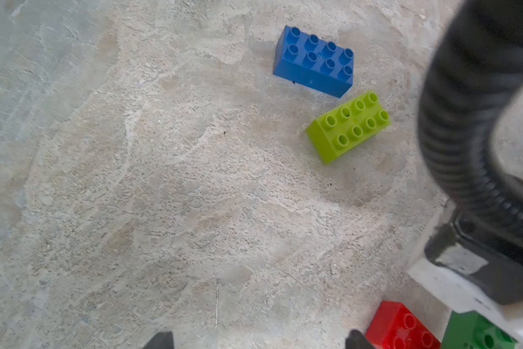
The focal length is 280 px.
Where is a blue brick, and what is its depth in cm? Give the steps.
Location: (314, 63)
Opposite edges: (276, 47), (352, 75)
Size in pixels = sqrt((352 - 276)^2 + (75 - 47)^2) = 81 px
Physical size ≈ 6.3 cm
Depth = focal length * physical size / size in pixels = 280 * 6.3 / 81 = 21.8 cm
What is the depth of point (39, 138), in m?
0.168
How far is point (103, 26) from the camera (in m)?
0.199
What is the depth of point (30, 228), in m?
0.155
